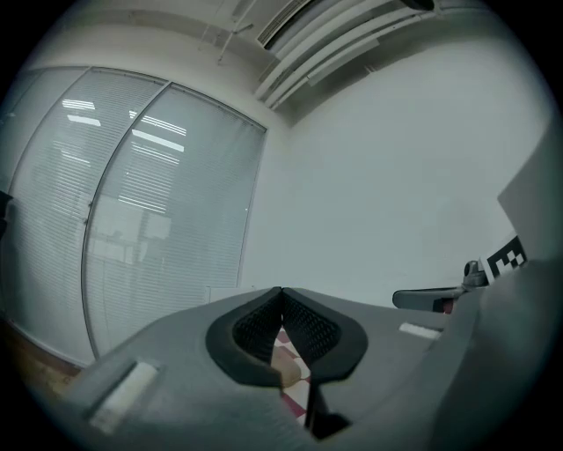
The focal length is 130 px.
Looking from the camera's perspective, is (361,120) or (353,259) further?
(361,120)

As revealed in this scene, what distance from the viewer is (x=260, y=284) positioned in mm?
1020

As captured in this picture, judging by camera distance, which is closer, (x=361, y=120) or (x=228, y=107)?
(x=361, y=120)

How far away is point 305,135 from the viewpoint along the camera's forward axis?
3.942 ft

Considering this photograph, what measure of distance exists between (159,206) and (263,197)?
0.775 meters

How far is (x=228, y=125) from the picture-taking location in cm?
97.9

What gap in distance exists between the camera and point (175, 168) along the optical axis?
71.4cm

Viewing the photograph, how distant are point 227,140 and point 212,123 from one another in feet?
0.664

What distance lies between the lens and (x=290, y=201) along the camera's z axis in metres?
1.105

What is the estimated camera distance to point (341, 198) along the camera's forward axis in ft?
2.475

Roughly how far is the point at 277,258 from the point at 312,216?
0.435 m

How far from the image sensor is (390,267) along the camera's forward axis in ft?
1.568

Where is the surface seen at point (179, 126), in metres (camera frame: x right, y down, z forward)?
(-0.773, -0.737, 0.717)

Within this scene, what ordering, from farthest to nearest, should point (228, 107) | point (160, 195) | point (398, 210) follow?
point (228, 107)
point (160, 195)
point (398, 210)

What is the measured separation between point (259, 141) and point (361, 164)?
97.0 cm

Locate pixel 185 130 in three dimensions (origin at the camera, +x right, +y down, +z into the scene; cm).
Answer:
(-73.2, -70.2, 74.5)

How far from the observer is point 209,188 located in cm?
86.3

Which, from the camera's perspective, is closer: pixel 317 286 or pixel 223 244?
pixel 317 286

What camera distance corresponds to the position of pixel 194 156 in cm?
79.9

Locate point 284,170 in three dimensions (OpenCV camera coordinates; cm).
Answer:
(2.2, -55.7, 132.3)

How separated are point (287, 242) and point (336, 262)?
41.7 centimetres

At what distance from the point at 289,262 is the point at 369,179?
2.412ft

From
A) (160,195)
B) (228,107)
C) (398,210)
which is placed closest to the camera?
(398,210)
